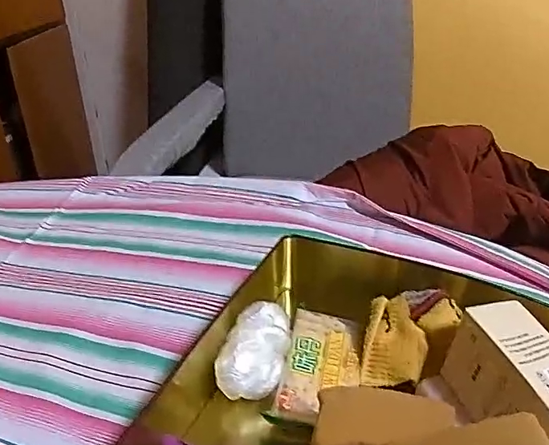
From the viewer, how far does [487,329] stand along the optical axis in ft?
0.84

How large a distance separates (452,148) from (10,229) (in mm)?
537

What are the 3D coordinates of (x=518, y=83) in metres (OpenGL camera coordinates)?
(0.495, 0.307, -0.879)

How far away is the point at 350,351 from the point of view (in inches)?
12.21

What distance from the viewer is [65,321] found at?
354 millimetres

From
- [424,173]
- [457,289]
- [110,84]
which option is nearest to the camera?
[457,289]

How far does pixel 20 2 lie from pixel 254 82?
61.4 centimetres

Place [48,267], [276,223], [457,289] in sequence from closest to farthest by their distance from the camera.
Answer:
[457,289] < [48,267] < [276,223]

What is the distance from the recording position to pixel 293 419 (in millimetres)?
262

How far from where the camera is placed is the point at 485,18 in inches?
33.94

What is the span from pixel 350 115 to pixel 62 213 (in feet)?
2.10

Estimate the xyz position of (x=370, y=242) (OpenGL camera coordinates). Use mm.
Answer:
(91, -15, -465)

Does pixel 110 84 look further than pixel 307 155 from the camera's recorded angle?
Yes

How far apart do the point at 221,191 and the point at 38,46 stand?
88.5cm

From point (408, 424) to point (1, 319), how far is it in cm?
32.6

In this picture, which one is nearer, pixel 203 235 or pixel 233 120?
pixel 203 235

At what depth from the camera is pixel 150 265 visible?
425 mm

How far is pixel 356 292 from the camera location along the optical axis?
372mm

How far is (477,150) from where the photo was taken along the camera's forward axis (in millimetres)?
619

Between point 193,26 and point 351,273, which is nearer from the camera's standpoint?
point 351,273

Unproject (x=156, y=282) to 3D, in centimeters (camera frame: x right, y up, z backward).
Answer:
(-9.8, -5.0, -40.1)

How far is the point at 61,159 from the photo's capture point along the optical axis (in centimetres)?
124.2

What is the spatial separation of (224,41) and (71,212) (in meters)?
0.62
